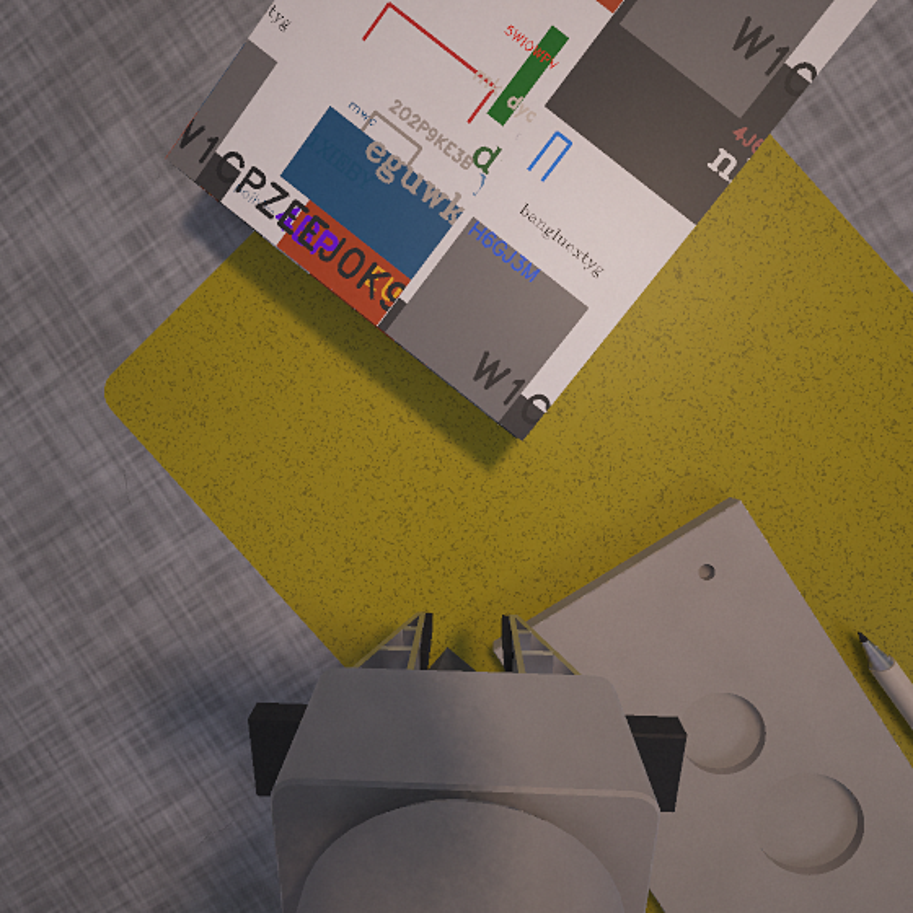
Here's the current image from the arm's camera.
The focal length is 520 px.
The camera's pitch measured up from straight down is 5°.
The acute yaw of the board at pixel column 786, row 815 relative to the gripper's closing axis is 56°.
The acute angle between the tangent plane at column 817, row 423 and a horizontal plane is 0°.
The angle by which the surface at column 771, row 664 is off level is 0°.
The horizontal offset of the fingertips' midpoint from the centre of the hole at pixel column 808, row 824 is 0.16 m.
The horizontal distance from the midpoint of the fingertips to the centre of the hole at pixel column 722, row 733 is 0.12 m.
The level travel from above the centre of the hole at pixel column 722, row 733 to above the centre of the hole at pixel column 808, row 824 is 0.05 m.
